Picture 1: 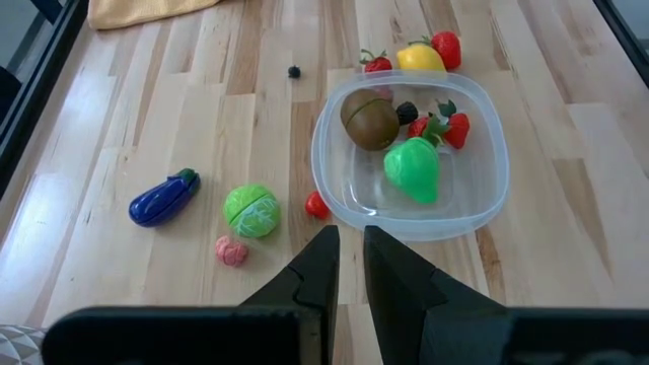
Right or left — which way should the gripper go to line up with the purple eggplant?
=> left
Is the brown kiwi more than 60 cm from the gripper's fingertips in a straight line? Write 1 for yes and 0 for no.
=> 0
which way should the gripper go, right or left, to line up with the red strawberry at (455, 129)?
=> right
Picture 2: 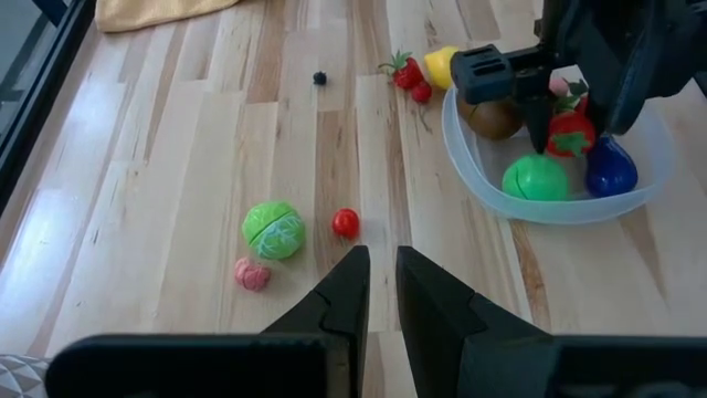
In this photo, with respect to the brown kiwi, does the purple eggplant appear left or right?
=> right
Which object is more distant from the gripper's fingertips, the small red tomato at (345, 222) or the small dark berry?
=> small dark berry
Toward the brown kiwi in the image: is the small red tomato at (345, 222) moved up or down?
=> up
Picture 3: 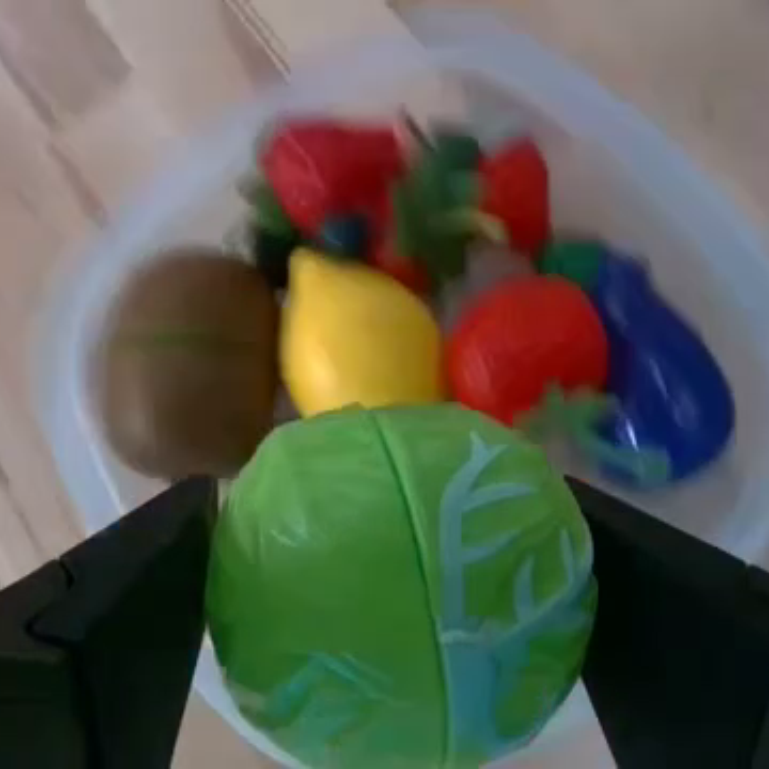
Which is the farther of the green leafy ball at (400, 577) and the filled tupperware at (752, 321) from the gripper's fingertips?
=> filled tupperware
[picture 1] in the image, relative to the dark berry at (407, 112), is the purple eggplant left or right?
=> left
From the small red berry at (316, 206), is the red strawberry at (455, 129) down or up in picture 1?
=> up
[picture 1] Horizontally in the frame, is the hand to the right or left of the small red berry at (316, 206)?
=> right
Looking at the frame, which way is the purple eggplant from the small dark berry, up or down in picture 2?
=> down
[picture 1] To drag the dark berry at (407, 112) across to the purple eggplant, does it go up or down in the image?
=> down
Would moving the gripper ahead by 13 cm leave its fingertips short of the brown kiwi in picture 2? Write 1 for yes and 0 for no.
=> 1
